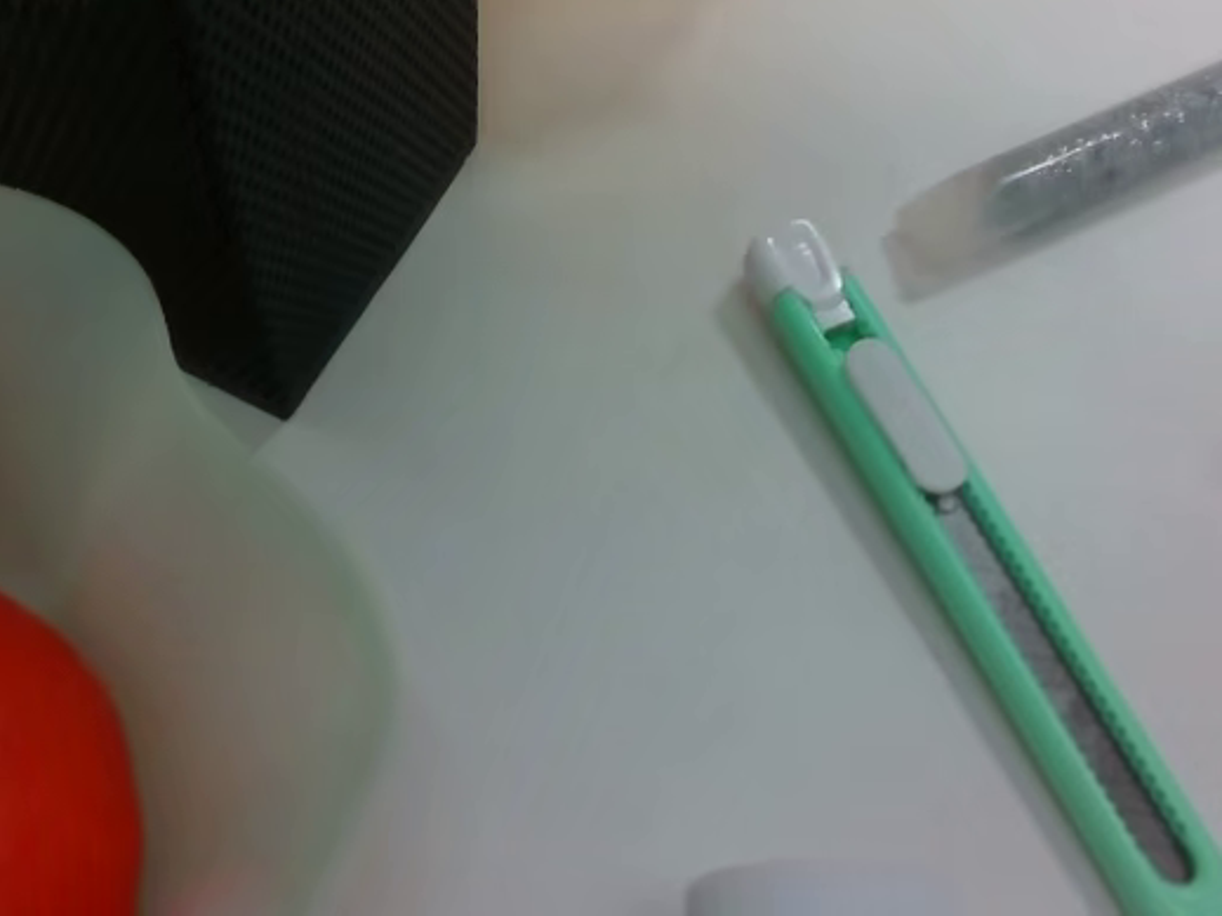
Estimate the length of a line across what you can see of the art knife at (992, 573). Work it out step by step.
Real size ≈ 1.7 cm
Opposite edges: (935, 609), (1029, 551)
Apparent size = √((1029 - 935)² + (609 - 551)²) = 110 px
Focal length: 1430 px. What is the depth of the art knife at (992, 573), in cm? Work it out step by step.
Depth = focal length · real size / apparent size = 1430 · 1.7 / 110 = 22.1 cm
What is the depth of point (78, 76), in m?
0.19
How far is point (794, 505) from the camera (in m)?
0.25
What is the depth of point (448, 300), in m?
0.27
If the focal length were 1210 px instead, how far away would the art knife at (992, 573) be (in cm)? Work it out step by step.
Depth = focal length · real size / apparent size = 1210 · 1.7 / 110 = 18.7 cm
